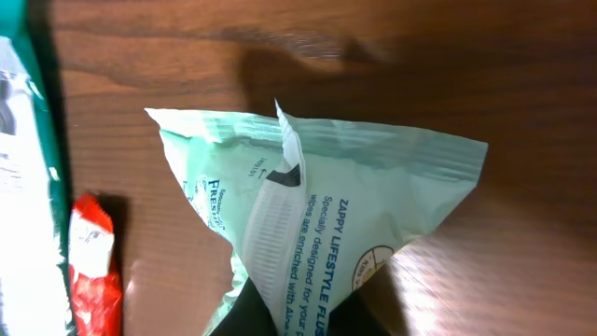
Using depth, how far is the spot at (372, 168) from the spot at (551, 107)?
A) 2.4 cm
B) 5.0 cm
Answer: B
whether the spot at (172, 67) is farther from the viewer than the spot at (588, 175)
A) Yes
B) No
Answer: A
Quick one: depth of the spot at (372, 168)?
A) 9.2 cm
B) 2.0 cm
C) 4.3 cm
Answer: A
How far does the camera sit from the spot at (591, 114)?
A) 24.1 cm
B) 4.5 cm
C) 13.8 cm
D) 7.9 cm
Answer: D
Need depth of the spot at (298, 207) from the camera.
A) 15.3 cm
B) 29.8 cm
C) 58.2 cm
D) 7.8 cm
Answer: D
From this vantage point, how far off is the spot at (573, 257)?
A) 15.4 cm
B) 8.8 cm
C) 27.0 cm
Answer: B
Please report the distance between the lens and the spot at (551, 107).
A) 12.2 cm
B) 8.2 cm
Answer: B
